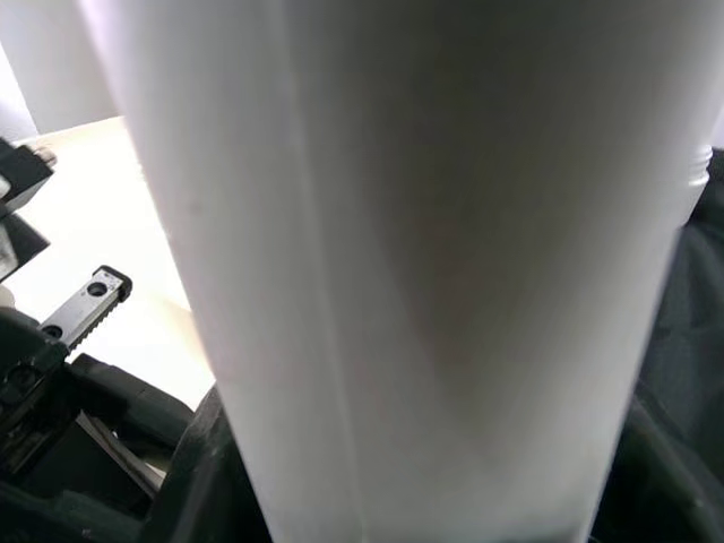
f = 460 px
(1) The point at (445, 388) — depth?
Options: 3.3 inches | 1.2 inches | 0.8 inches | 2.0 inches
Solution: 2.0 inches
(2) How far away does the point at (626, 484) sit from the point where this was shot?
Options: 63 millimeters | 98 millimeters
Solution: 63 millimeters
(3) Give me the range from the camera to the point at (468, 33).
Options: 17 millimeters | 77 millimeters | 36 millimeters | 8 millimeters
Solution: 36 millimeters
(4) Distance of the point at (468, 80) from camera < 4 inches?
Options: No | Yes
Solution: Yes
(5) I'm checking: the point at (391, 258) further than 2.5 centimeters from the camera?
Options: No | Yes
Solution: Yes
